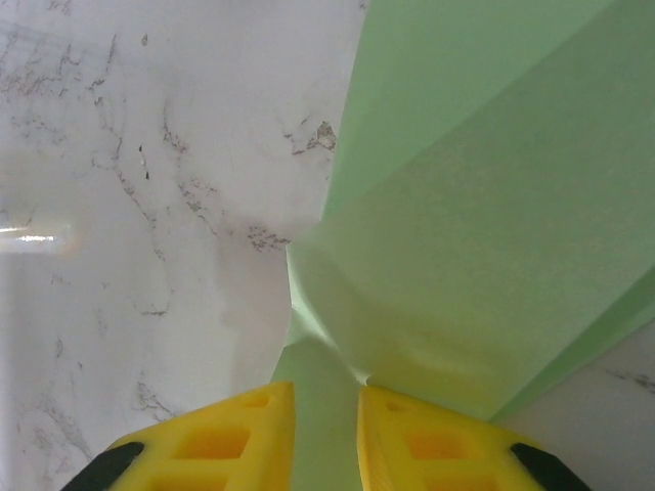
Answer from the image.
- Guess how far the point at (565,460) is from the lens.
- 7.0 cm
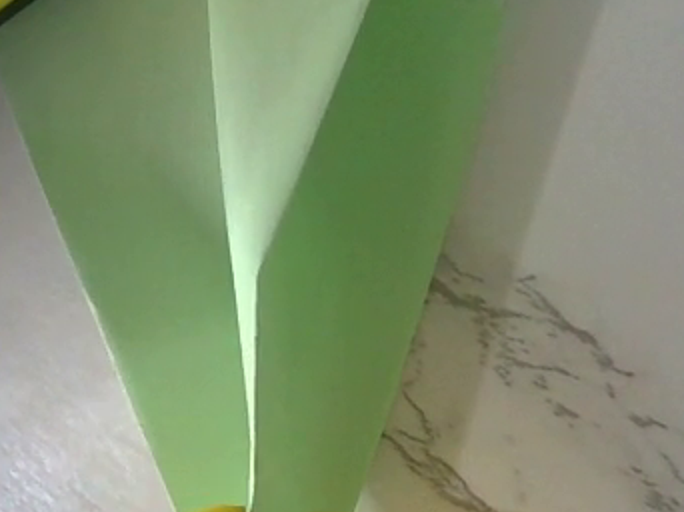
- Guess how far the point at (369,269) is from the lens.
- 9.4 cm
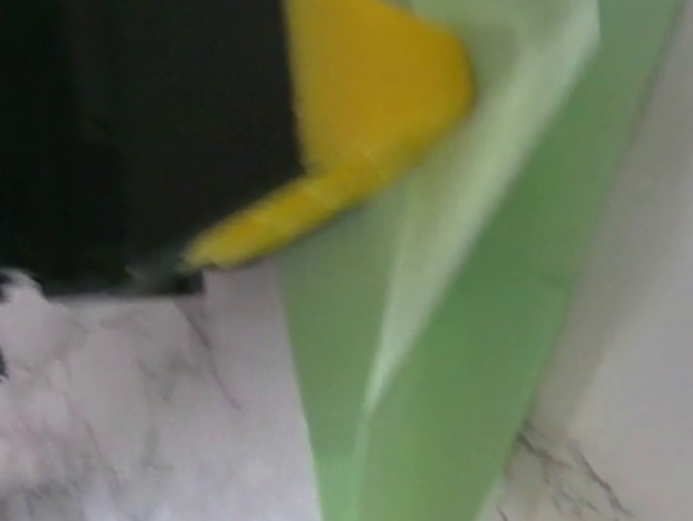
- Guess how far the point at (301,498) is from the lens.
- 18.6 cm
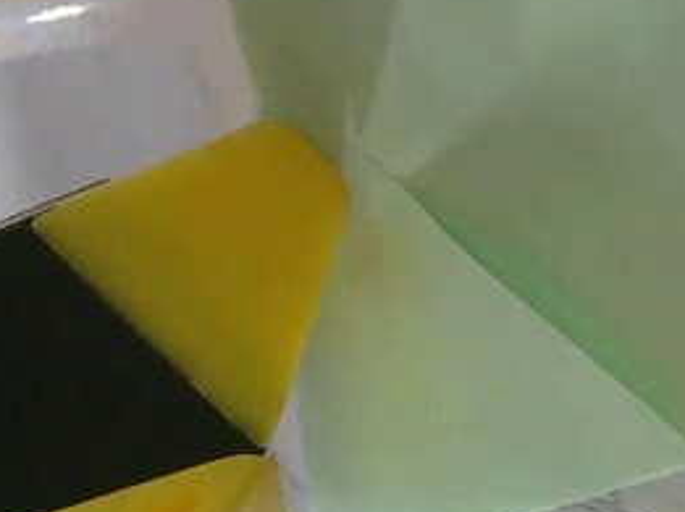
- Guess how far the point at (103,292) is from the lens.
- 11.4 cm
